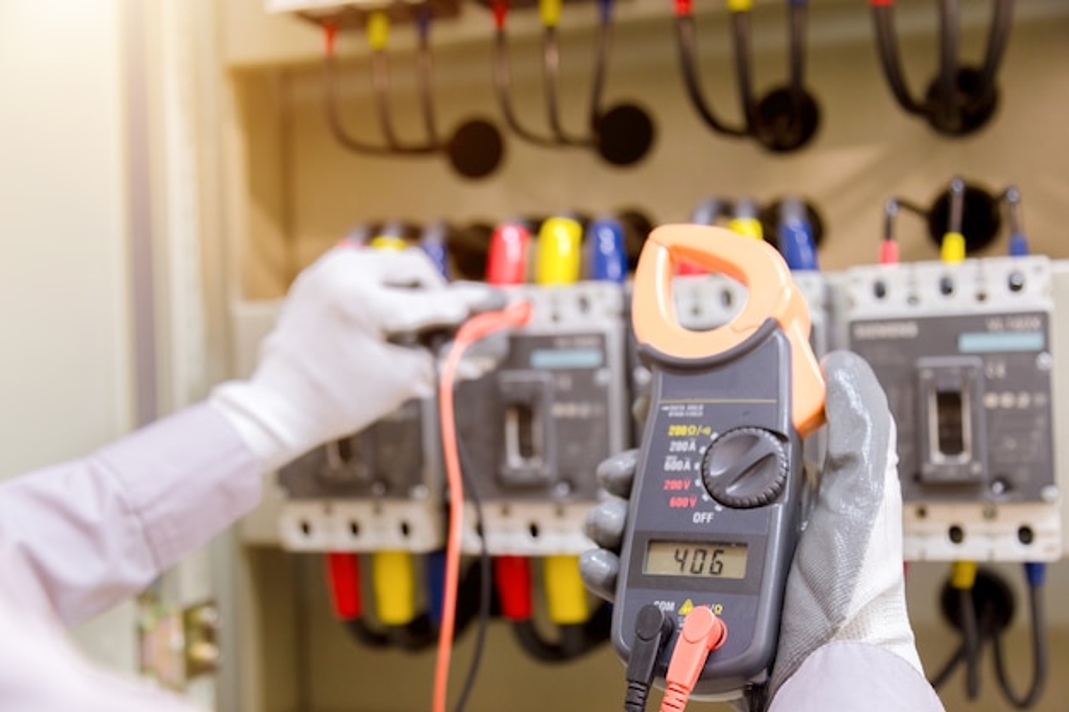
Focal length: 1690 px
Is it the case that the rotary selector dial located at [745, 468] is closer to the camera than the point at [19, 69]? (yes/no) yes
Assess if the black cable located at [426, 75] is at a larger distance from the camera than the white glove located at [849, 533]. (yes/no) yes
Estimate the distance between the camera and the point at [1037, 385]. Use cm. 91.8 cm
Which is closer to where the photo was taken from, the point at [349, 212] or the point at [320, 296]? the point at [320, 296]
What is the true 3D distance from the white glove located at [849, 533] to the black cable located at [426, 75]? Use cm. 47.5 cm
